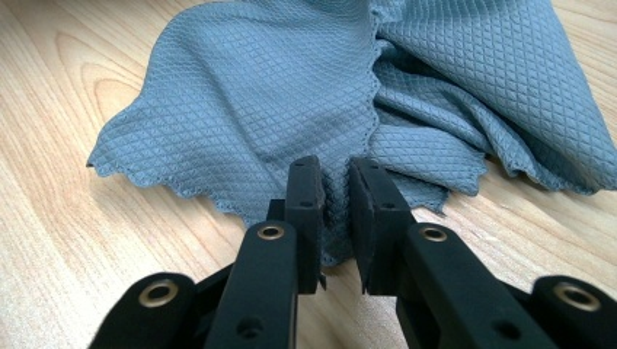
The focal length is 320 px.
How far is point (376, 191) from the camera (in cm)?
7.5
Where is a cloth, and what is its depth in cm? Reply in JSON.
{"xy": [291, 93], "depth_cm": 10.8}
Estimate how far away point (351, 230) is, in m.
0.090
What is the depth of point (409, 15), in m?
0.120
